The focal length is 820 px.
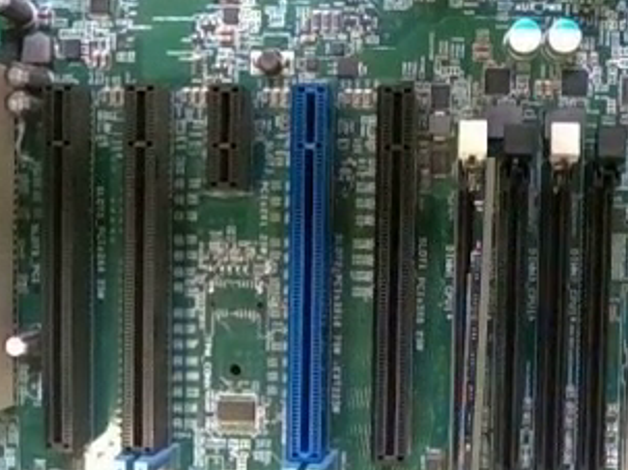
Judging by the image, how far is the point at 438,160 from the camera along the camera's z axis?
0.199 m

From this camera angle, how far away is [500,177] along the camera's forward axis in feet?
0.628

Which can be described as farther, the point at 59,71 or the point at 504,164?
the point at 59,71

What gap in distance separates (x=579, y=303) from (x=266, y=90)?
0.093 m

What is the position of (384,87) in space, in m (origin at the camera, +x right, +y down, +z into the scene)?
(0.017, -0.034, 0.191)

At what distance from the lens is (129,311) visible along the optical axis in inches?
7.92

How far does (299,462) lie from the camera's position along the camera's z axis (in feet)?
0.631

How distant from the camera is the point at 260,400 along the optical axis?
20.6cm

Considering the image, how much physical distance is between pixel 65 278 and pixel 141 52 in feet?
0.194

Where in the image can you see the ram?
(471, 355)

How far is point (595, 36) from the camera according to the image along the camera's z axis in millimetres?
194

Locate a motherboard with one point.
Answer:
[262,338]

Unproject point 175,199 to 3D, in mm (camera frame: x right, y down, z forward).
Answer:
(-34, -9, 210)

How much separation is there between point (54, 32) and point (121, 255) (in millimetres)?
59

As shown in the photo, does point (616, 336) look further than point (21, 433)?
No

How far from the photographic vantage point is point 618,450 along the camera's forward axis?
18.9cm

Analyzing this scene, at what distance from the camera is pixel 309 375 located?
19.4 centimetres

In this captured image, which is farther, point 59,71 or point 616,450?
point 59,71

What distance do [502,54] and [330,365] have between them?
0.087 metres
